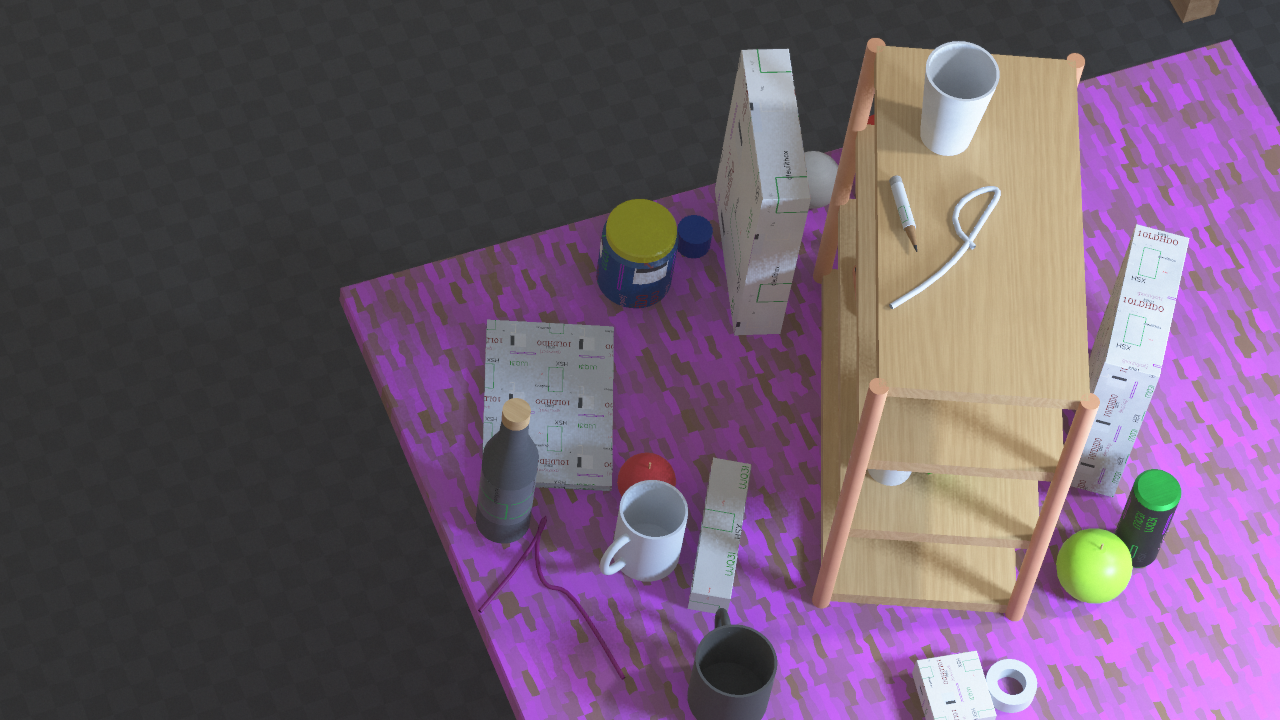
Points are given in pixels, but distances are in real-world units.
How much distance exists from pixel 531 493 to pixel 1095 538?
61.9 cm

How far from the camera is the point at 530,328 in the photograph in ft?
14.638

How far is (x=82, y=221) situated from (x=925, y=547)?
4.773ft

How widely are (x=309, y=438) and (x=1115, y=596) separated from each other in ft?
4.105

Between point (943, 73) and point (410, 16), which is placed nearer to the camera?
point (943, 73)

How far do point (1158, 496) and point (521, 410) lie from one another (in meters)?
0.706

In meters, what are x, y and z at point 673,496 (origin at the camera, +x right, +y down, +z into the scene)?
(0.036, 0.148, 4.281)

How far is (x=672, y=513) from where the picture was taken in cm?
430.8

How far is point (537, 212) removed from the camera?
5340 millimetres

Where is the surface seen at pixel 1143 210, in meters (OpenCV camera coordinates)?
(0.593, -0.176, 4.642)

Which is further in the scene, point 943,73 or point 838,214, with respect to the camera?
point 838,214

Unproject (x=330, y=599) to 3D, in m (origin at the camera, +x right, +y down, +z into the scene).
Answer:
(-0.392, 0.303, 4.993)

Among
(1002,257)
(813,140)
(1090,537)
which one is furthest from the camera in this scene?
(813,140)

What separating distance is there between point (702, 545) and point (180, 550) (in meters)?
0.967

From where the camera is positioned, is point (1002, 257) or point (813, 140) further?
point (813, 140)

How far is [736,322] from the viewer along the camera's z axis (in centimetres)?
447.4

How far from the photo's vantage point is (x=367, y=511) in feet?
16.623

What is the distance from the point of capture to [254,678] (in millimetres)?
4923

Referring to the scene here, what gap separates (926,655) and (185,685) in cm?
107.5

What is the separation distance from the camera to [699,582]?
4.273 m

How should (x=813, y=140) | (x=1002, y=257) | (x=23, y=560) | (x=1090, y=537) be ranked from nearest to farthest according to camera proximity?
1. (x=1002, y=257)
2. (x=1090, y=537)
3. (x=23, y=560)
4. (x=813, y=140)

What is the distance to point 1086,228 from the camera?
15.160 feet

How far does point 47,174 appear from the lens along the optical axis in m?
5.300
